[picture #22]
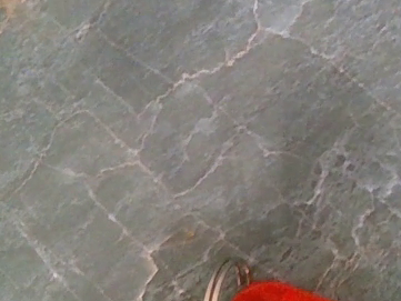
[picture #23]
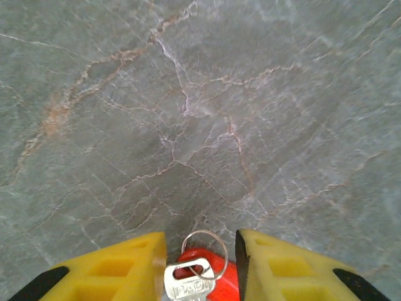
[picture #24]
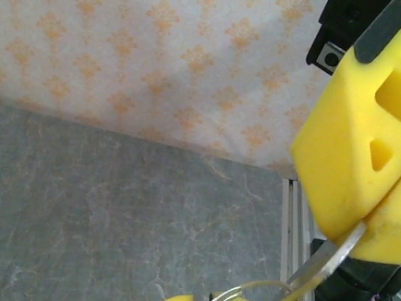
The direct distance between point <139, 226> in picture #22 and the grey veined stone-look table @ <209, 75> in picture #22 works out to 0.038 metres.
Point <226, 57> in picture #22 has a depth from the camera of 0.097 metres.
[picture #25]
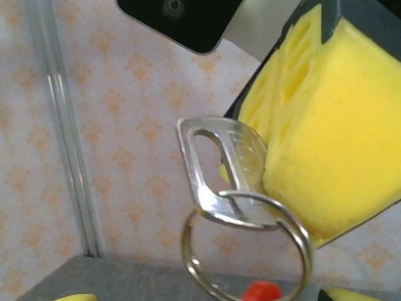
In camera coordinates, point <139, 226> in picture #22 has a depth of 0.103 metres.
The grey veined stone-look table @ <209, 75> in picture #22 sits 0.098 metres from the camera.
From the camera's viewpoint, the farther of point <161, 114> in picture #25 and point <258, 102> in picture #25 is point <161, 114> in picture #25.
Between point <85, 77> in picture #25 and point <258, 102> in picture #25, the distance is 0.763 metres.
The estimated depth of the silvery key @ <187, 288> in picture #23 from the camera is 0.120 metres.
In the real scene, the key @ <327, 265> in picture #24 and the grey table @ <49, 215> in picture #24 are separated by 0.517 metres, point to point.
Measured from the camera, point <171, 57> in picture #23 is 0.121 metres away.
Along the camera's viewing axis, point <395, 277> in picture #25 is 0.668 metres out.
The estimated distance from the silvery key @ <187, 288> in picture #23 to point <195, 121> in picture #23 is 0.082 metres.
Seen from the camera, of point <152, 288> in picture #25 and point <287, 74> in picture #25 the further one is point <152, 288> in picture #25.
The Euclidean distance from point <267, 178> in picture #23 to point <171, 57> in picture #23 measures 0.078 metres.
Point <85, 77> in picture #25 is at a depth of 0.810 metres.
